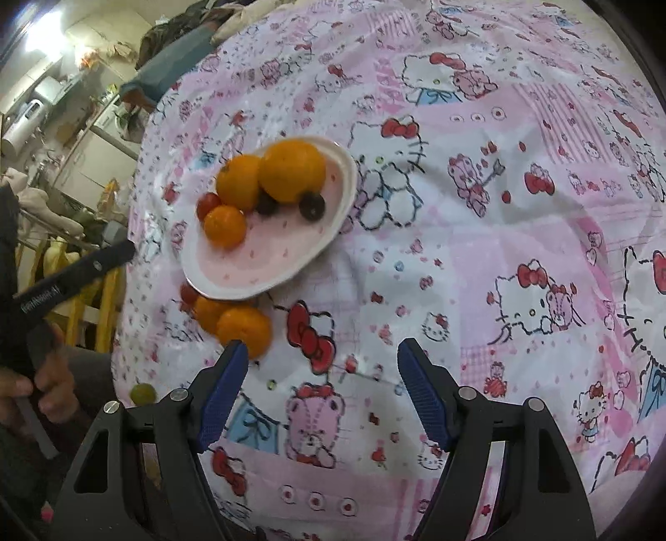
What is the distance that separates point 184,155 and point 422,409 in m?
0.457

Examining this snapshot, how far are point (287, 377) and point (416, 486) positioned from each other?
0.125m

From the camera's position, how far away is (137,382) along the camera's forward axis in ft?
0.804

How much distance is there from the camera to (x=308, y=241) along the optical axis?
22.0 centimetres

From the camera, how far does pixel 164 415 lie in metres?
0.060

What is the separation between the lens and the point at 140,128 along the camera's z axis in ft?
1.991

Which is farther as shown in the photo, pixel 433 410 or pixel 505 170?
pixel 505 170

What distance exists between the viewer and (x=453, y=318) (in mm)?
146

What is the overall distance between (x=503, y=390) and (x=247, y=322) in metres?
0.186

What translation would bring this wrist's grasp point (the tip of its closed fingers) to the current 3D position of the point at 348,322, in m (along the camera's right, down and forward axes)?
(0.017, -0.004, 0.052)

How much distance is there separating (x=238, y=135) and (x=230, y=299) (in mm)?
265

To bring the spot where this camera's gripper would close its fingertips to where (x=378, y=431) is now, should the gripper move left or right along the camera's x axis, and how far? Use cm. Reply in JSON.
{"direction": "right", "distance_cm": 3.4}

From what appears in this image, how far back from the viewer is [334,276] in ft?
0.642

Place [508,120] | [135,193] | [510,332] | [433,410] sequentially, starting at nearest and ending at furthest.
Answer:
[433,410] < [510,332] < [508,120] < [135,193]

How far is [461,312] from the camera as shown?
146 mm

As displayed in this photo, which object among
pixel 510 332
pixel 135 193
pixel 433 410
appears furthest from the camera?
pixel 135 193

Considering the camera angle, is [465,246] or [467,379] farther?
[465,246]

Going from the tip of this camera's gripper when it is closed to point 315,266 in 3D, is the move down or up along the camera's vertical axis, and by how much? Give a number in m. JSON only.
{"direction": "up", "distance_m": 0.045}

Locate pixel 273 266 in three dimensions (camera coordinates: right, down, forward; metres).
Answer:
(-0.043, -0.009, 0.225)

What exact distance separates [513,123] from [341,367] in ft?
0.844

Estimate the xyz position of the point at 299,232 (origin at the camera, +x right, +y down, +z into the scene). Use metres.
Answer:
(-0.021, -0.040, 0.230)

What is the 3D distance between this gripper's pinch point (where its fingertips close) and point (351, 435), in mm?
70

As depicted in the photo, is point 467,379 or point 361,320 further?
point 361,320

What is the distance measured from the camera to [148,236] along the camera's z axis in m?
0.319

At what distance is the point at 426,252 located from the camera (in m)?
0.175

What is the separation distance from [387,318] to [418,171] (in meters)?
0.122

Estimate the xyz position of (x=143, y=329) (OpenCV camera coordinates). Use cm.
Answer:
(-22.9, 6.7, 26.8)
